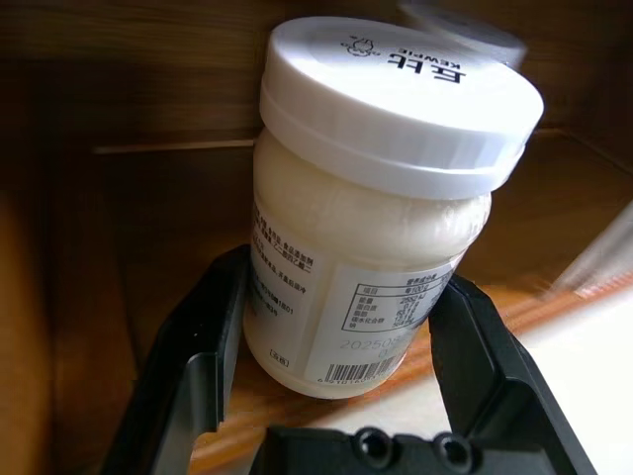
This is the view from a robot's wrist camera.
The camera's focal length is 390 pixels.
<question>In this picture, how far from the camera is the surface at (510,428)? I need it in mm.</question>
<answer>Estimated at 73 mm.</answer>
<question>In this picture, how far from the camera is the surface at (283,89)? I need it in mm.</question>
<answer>Estimated at 66 mm.</answer>
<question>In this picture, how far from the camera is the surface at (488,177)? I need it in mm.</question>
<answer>Estimated at 66 mm.</answer>
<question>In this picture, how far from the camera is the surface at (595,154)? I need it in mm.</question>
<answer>Estimated at 303 mm.</answer>
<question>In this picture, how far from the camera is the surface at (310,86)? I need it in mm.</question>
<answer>Estimated at 61 mm.</answer>
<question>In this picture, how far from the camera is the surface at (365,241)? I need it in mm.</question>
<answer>Estimated at 70 mm.</answer>
